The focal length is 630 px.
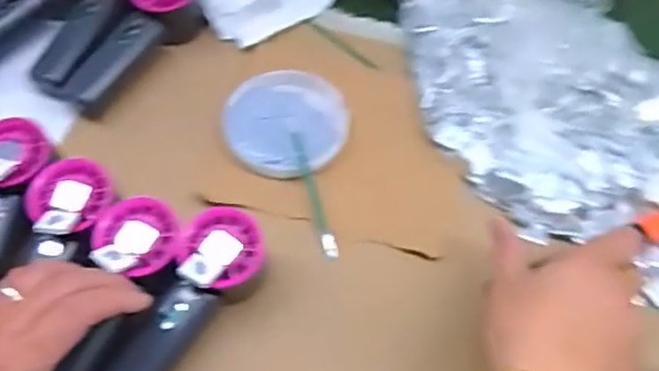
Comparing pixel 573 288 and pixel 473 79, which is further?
pixel 473 79

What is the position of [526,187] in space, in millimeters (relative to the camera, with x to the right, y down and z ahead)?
(153, 2, 491)

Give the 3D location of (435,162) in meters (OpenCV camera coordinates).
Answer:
(0.089, -0.019, 0.530)

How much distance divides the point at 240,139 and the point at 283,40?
0.398ft

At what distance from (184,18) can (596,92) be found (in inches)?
14.65

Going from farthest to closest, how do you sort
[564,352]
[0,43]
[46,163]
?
1. [0,43]
2. [46,163]
3. [564,352]

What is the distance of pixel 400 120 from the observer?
552 mm

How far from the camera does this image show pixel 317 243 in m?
0.492

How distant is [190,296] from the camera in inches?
16.79

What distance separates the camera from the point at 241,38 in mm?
590

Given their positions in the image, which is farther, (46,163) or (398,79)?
(398,79)

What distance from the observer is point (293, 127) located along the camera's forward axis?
0.515 metres

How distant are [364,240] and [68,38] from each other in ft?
1.039

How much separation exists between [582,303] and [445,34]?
0.306 m

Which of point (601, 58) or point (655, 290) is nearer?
point (655, 290)

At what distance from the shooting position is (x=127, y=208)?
44.0 centimetres

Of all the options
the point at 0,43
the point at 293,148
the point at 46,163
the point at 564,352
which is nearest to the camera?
the point at 564,352

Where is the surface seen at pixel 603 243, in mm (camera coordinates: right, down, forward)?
(171, 36, 394)

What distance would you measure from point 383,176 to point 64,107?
28.7cm

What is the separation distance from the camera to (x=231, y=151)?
1.717ft

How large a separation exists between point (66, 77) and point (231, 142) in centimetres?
15.6

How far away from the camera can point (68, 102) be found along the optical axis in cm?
54.5

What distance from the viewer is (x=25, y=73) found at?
1.840 ft
